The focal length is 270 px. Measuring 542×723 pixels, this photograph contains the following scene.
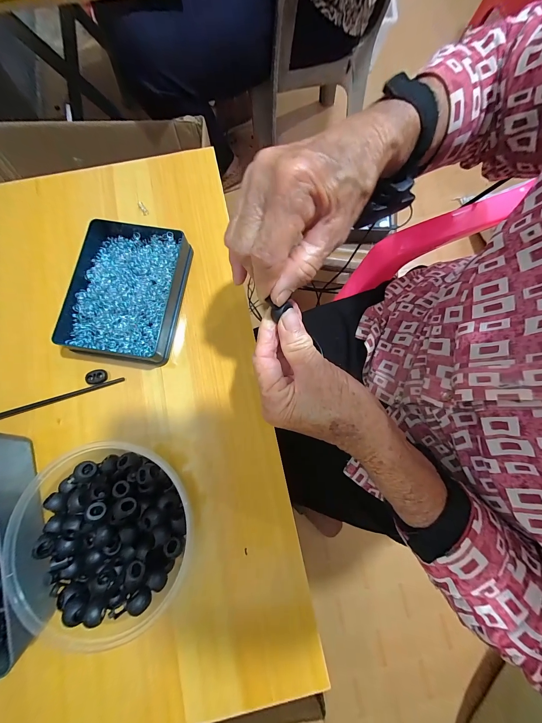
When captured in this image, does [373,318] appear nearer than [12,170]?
Yes

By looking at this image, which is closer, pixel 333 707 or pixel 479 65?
pixel 479 65

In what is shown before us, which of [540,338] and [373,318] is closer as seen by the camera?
[540,338]

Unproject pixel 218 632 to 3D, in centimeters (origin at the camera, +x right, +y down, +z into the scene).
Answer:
(-4.7, 24.5, 24.1)

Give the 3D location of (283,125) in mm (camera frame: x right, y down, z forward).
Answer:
(47, -914, 1036)

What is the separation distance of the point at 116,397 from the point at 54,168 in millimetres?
709

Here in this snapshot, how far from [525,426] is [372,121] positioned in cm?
23.3

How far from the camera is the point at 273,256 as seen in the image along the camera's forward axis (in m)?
0.162

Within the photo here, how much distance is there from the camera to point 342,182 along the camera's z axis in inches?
6.16

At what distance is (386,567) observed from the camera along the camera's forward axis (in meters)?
0.709

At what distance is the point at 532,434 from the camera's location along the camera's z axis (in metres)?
0.182

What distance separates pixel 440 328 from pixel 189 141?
0.685 meters

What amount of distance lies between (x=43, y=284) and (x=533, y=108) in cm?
49.3

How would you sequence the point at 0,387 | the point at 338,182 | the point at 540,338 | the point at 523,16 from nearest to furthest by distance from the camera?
the point at 338,182 → the point at 540,338 → the point at 523,16 → the point at 0,387

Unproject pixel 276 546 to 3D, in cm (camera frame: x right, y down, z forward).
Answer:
(0.6, 18.1, 26.1)

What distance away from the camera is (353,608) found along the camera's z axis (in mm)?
677

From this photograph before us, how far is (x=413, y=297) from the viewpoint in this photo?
34.3 centimetres

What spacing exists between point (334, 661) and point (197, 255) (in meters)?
0.935

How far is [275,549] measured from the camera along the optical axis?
0.260 m

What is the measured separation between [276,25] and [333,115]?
0.652 meters

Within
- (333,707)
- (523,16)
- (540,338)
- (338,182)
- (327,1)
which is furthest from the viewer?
(333,707)

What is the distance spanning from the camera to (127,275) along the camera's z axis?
11.59 inches

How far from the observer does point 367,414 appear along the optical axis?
18.4cm
